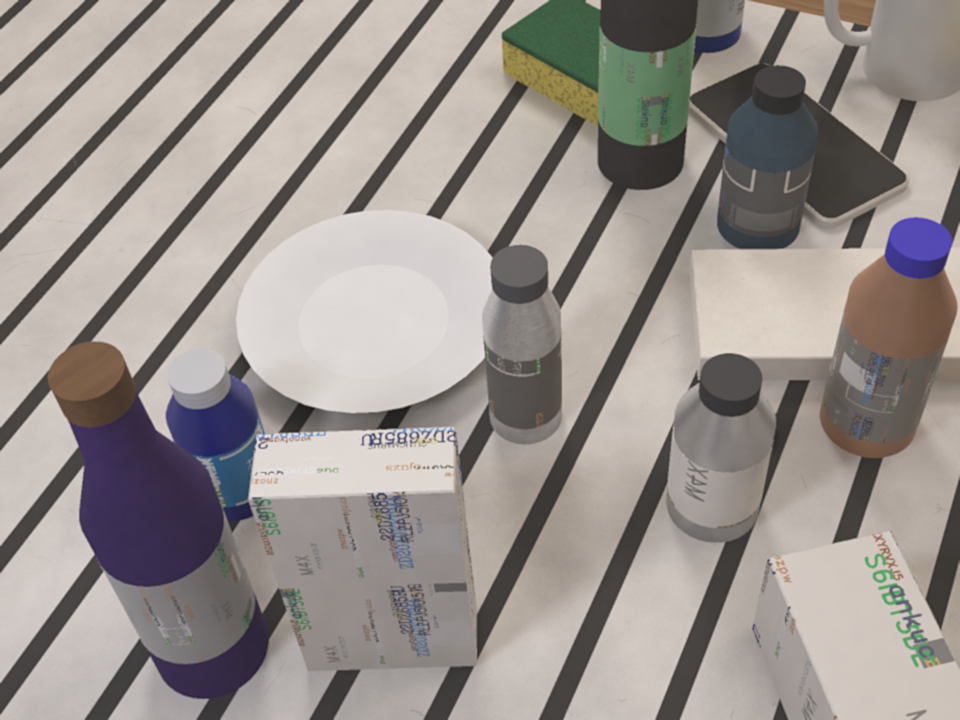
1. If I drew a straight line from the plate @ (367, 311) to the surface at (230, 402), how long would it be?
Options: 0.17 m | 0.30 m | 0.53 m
0.17 m
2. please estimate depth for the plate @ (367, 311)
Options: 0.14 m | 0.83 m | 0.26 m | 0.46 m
0.83 m
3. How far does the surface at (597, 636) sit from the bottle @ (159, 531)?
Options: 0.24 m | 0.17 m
0.24 m
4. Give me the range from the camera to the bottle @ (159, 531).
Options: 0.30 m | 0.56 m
0.56 m
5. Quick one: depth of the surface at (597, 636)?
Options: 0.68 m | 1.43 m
0.68 m
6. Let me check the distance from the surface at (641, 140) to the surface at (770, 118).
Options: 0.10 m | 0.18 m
0.10 m
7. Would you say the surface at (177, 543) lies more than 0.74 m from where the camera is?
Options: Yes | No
No
